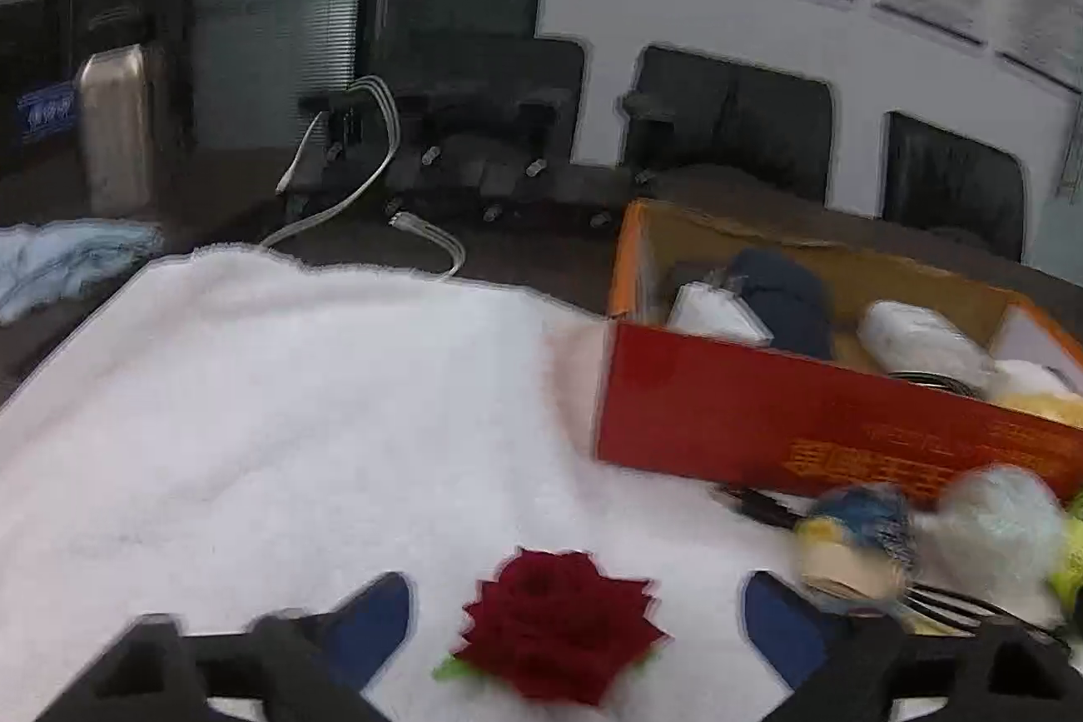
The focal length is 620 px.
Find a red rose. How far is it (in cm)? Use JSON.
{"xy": [562, 635], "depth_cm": 16.8}
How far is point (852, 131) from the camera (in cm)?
238.0
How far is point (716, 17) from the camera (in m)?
2.197
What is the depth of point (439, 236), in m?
0.513
